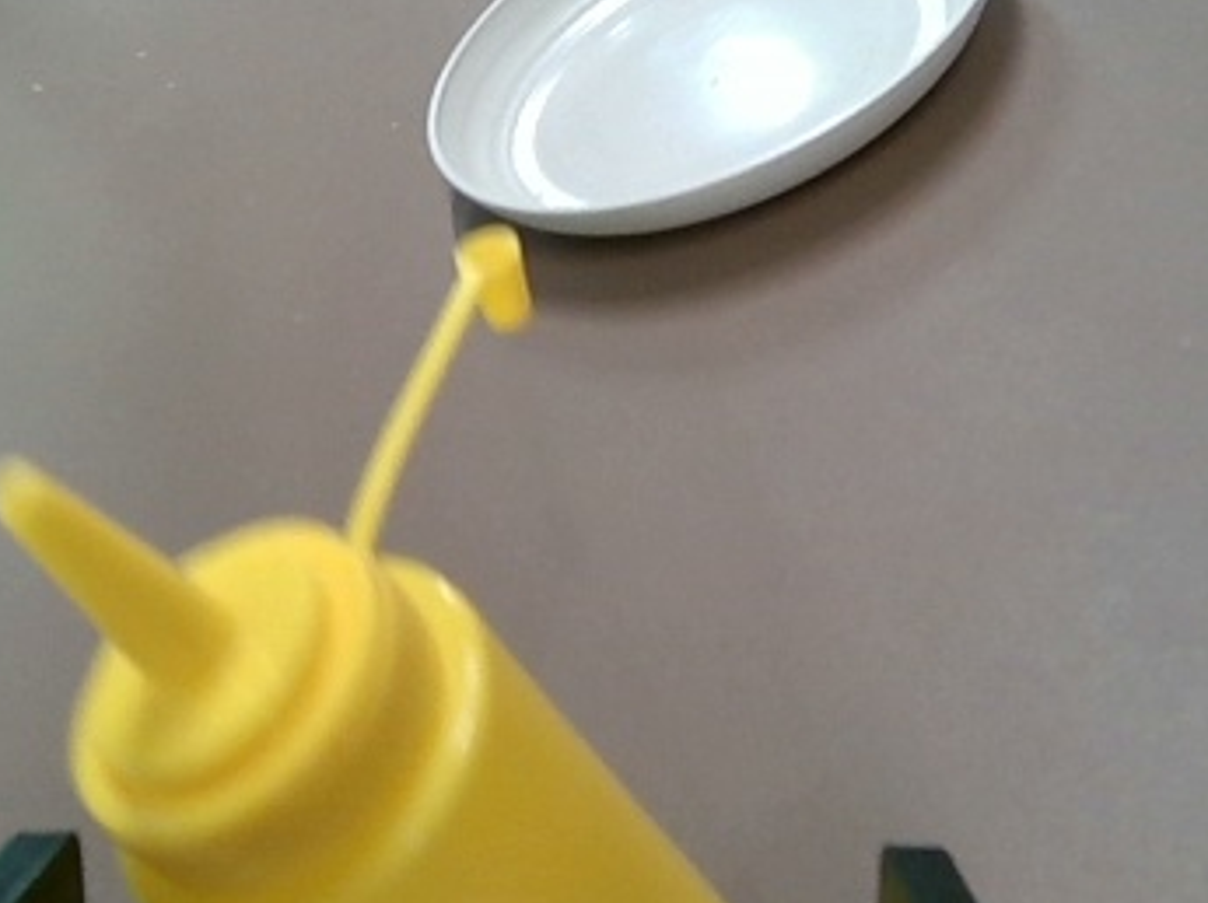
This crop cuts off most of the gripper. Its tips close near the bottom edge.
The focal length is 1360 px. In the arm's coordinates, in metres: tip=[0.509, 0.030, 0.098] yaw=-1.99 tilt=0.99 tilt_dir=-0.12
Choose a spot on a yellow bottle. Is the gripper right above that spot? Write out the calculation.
Yellow bottle: at (337, 785)
Going straight down, the gripper lands at: (494, 873)
Error right in the picture ≈ 0.005 m (measured in the arm's xy plane; from this camera angle, the point appears left of the landing spot)
Error up in the picture ≈ -0.012 m (measured in the arm's xy plane; from this camera angle, the point appears above the landing spot)
Picture right, in the arm's axes = (cos(yaw), sin(yaw)) = (cos(-1.99), sin(-1.99)) = (-0.407, -0.913)
Picture up, in the arm's axes = (-sin(yaw), cos(yaw)) = (0.913, -0.407)
Move = error right × picture right + error up × picture up = 0.005 × (-0.407, -0.913) + (-0.012) × (0.913, -0.407) = (-0.013, 0.000) m
Goal = tip + move = (0.509, 0.030) + (-0.013, 0.000) = (0.496, 0.030) m
Length of the move = √((-0.013)² + 0.000²) = 0.013 m
Lined up (within 0.02 m)? 0.013 < 0.02, so yes
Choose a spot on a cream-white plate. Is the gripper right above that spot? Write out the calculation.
Cream-white plate: at (740, 26)
Going straight down, the gripper lands at: (494, 873)
Error right in the picture ≈ 0.032 m
Error up in the picture ≈ 0.345 m
Picture right, in the arm's axes = (cos(yaw), sin(yaw)) = (cos(-1.99), sin(-1.99)) = (-0.407, -0.913)
Picture up, in the arm's axes = (-sin(yaw), cos(yaw)) = (0.913, -0.407)
Move = error right × picture right + error up × picture up = 0.032 × (-0.407, -0.913) + 0.345 × (0.913, -0.407) = (0.302, -0.170) m
Goal = tip + move = (0.509, 0.030) + (0.302, -0.170) = (0.811, -0.140) m
Length of the move = √(0.302² + (-0.170)²) = 0.347 m
Lined up (within 0.02 m)? 0.347 ≥ 0.02, so no
